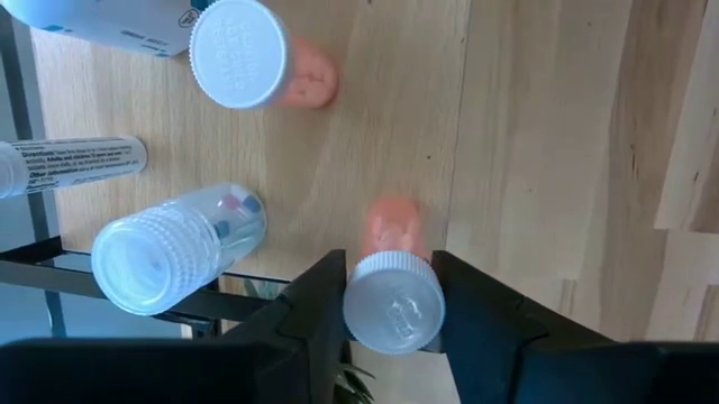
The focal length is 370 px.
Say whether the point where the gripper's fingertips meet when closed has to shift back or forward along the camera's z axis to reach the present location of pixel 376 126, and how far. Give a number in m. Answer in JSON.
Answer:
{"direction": "forward", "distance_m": 0.037}

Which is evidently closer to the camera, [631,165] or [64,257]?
[64,257]

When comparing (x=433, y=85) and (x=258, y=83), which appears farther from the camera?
(x=433, y=85)

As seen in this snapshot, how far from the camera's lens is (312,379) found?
6.4 centimetres

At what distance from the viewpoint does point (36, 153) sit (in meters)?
0.123

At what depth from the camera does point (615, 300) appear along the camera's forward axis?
0.290m

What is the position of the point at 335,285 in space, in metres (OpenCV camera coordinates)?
(-0.006, 0.018, 0.082)

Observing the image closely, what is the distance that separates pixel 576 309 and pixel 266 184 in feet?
0.904

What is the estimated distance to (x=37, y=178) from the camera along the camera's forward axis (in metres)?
0.121

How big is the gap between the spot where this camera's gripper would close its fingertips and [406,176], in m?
0.050

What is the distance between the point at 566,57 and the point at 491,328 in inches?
10.18

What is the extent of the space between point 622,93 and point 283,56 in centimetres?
26.8

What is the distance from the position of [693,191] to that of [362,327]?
0.301 m

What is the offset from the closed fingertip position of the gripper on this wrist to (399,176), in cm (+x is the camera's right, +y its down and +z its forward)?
(0.5, -3.1, 4.0)

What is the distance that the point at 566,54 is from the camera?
257 millimetres

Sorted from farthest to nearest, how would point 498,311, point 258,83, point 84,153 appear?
point 84,153, point 258,83, point 498,311

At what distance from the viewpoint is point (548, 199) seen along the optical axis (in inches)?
11.09

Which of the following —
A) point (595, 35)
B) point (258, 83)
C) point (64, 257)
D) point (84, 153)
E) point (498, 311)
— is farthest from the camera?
point (595, 35)

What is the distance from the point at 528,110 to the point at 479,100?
0.121 ft

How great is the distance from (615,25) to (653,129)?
78 mm

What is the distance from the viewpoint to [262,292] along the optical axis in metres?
0.174

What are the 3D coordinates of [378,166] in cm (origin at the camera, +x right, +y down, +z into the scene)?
(0.7, -1.6, 15.0)

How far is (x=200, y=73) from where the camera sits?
0.297 feet

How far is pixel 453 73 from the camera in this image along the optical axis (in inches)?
5.38

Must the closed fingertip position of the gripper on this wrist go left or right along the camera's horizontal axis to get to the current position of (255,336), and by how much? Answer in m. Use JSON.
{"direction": "left", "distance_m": 0.027}

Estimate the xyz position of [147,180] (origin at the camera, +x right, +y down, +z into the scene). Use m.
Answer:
(-0.101, -0.012, 0.171)

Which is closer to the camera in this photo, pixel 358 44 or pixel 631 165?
pixel 358 44
